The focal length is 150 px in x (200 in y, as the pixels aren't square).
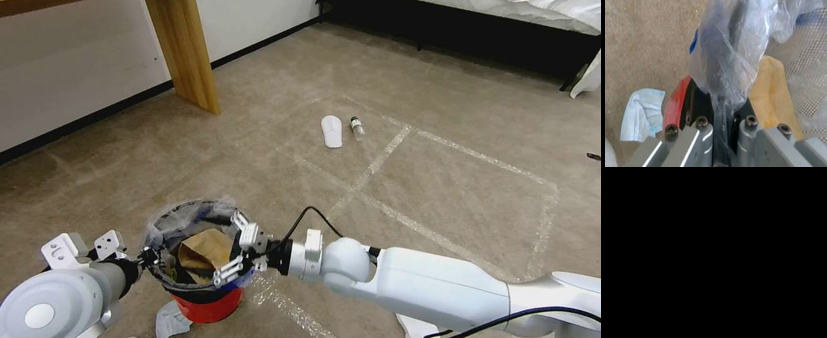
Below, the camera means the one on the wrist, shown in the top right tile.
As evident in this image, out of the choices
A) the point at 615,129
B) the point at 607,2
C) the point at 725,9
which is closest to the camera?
the point at 725,9

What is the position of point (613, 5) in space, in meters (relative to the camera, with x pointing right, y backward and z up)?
(-0.290, -0.407, 0.167)

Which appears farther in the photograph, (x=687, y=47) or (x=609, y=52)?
(x=687, y=47)

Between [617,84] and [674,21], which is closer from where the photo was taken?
[617,84]

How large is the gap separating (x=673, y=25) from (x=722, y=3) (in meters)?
0.397

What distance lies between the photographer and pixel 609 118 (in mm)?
364

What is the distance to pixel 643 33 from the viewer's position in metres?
0.431

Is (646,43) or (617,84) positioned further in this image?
(646,43)

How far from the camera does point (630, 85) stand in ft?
1.301

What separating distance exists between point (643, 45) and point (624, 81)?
0.093 meters

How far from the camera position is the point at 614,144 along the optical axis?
0.359m

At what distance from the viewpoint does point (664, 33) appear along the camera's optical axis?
45.7 cm

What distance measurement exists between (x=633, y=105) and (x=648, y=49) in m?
0.133

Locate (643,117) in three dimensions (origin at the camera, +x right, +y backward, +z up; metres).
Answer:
(-0.188, -0.378, -0.065)

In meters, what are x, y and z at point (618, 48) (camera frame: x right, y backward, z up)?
(-0.269, -0.396, 0.073)

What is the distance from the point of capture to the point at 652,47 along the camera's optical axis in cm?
43.5

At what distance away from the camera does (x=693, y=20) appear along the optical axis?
19.93 inches

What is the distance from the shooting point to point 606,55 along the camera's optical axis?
0.382 metres

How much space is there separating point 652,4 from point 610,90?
22.7 centimetres

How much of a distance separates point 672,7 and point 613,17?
0.174 meters

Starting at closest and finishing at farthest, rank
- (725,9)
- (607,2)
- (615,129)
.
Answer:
(725,9) < (615,129) < (607,2)

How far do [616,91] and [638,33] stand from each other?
0.137m

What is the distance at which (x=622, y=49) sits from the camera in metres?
0.401
